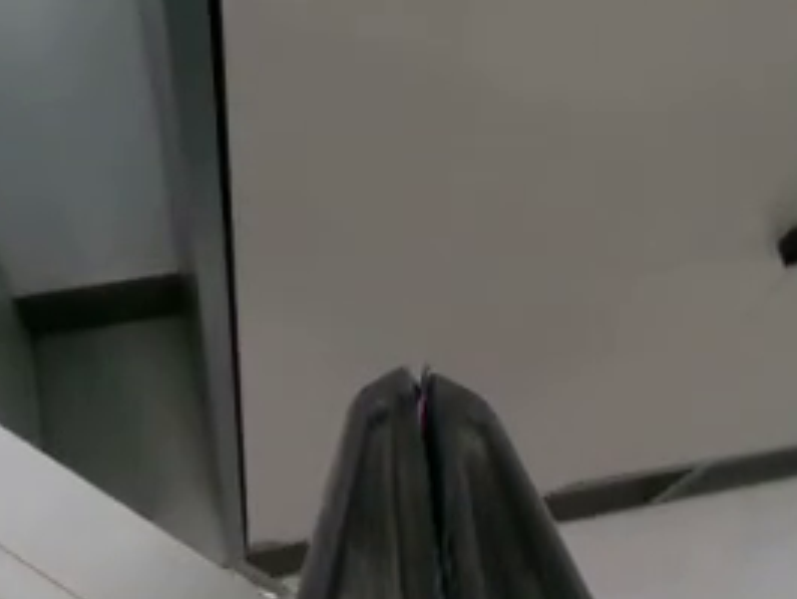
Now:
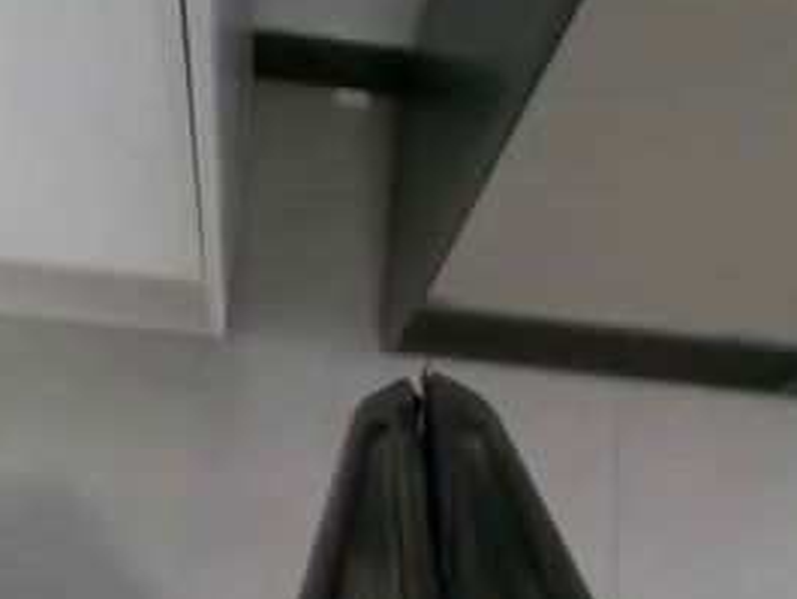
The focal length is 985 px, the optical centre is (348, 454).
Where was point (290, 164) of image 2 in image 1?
[93, 417]
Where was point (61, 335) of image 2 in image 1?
out of view
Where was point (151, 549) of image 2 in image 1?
out of view
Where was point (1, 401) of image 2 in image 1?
out of view
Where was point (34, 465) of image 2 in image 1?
out of view
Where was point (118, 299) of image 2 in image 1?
out of view
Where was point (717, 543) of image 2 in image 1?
out of view
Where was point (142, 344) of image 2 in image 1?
out of view
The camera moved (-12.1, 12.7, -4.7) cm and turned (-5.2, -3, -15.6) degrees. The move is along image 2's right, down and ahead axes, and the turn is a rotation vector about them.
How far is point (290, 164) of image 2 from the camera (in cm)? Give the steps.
Same point in image 1: (93, 417)
Lens distortion: small
Corrected for the turn = (93, 417) rotated by (5.2, 3, 15.6) degrees = (176, 269)
Parallax in x = 176 - 290 = -114 px
Pixels from centre = 176 - 348 = -172 px
Depth = (focal length × move right - pixels from centre × move ahead) / parallax = (985 × (-12.1) - (-172) × (-4.7)) / (-114) = (-11918.5 - 808.4) / (-114) = -12726.9 / (-114) = 111.6 cm
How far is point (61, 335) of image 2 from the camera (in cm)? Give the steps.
Same point in image 1: out of view, so can't triangulate
Depth ≈ 103.3 cm
